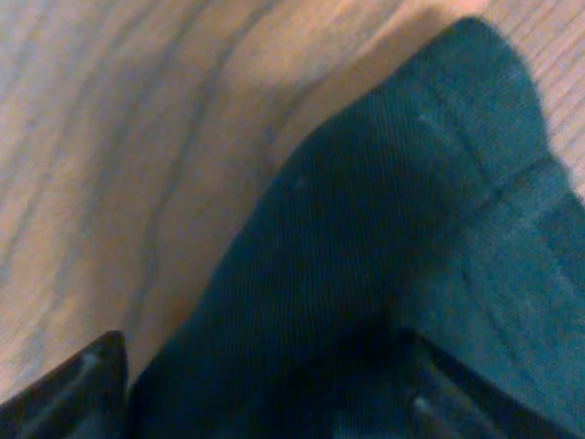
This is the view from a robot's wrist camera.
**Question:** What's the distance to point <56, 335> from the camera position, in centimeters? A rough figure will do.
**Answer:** The z-distance from the camera to point <56, 335> is 11cm.

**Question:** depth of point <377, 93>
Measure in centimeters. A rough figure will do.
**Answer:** The camera's distance to point <377, 93> comes out to 11cm.

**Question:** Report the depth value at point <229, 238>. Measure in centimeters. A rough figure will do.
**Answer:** The depth of point <229, 238> is 11cm.

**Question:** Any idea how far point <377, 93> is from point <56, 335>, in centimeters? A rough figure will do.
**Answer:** The distance of point <377, 93> from point <56, 335> is about 12cm.

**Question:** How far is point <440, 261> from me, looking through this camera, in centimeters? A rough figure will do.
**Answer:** The z-distance from the camera to point <440, 261> is 11cm.

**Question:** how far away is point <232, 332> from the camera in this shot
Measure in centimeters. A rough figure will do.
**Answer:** Point <232, 332> appears at a camera distance of 11cm.

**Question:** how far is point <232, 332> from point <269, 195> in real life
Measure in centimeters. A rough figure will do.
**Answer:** In the real scene, point <269, 195> and point <232, 332> are separated by 4cm, point to point.

